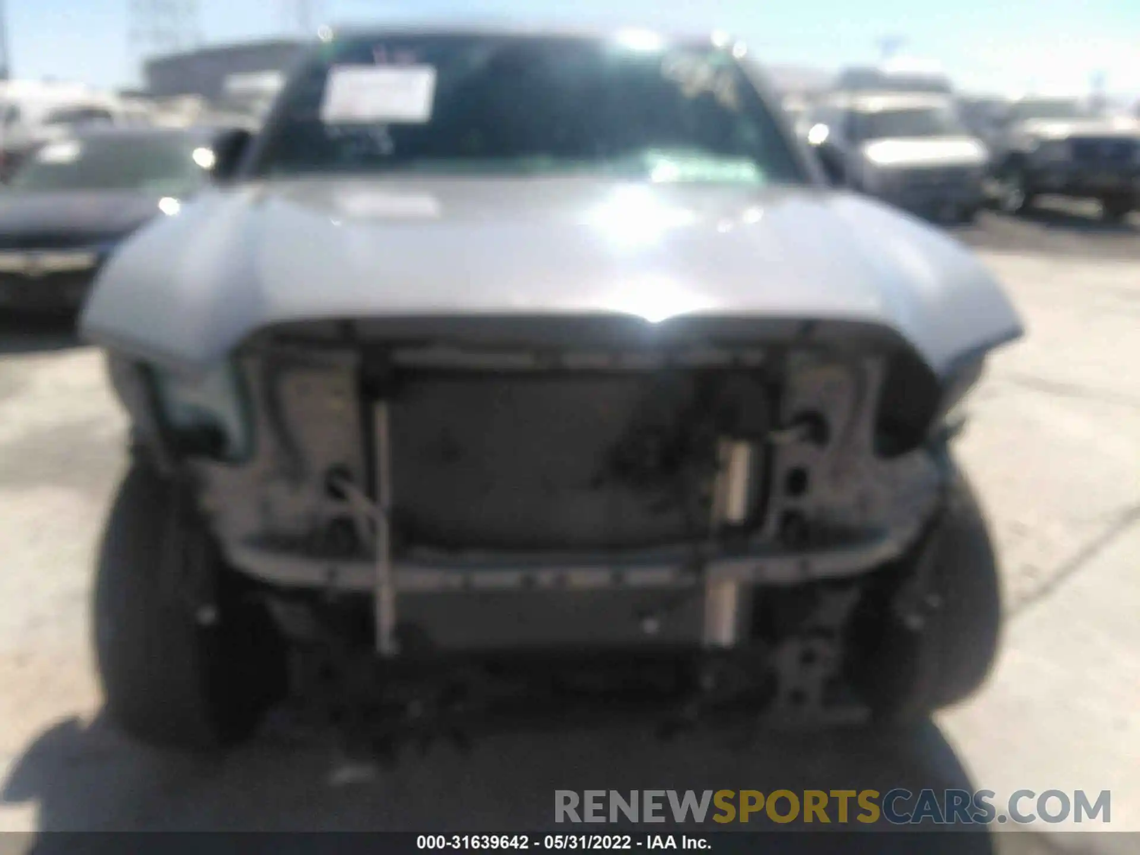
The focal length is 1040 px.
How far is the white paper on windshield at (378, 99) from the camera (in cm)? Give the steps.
Opposite edges: (323, 95), (434, 93)
True size ≈ 31.7 cm
Size in pixels = √((434 - 323)² + (95 - 93)²) = 111 px
Distance = focal length × true size / size in pixels = 1040 × 31.7 / 111 = 297.0 cm
